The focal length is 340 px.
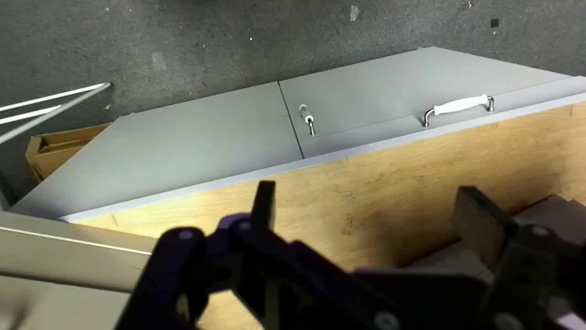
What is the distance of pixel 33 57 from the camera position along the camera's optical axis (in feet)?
4.41

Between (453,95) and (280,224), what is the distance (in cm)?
47.1

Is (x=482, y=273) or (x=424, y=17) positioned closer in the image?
(x=482, y=273)

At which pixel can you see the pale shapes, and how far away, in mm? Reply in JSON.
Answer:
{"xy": [551, 213], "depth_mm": 579}

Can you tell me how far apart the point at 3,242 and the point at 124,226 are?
150 mm

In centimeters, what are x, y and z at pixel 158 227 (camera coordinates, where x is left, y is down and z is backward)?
(22.9, 10.3, -56.2)

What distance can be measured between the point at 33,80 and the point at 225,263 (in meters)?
1.69

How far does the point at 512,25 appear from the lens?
148.3 centimetres

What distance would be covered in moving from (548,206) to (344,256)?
1.219 ft

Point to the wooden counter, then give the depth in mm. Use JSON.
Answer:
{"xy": [366, 206], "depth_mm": 592}

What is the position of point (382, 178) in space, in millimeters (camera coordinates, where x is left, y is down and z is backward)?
(-148, 22, -574)

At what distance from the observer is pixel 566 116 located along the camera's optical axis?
564mm

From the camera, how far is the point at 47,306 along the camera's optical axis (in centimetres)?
41.6

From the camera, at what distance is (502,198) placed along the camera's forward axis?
0.62 metres

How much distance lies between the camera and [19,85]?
1377mm

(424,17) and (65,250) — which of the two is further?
(424,17)

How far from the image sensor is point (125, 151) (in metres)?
0.86

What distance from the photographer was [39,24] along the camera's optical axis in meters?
1.30

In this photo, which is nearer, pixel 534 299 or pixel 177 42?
pixel 534 299
